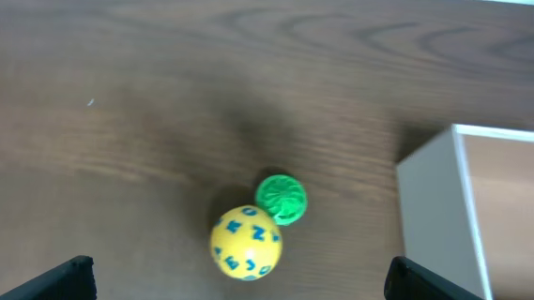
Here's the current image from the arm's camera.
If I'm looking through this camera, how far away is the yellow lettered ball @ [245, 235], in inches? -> 10.1 in
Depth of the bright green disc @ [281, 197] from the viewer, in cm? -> 30.8 cm
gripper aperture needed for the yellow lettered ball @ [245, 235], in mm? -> 62 mm
